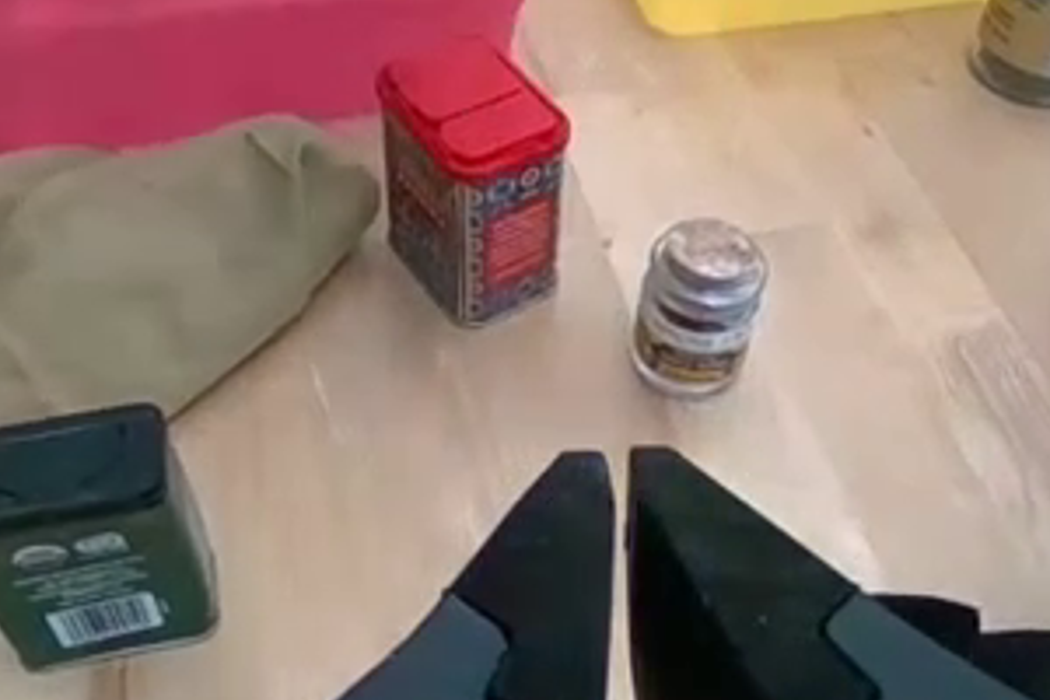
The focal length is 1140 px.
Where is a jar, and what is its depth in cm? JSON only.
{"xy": [694, 302], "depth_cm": 37.3}
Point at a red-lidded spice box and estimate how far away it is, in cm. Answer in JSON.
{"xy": [470, 117], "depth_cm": 38.0}
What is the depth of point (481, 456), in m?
0.388
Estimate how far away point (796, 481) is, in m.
0.385
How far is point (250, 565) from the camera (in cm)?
35.9
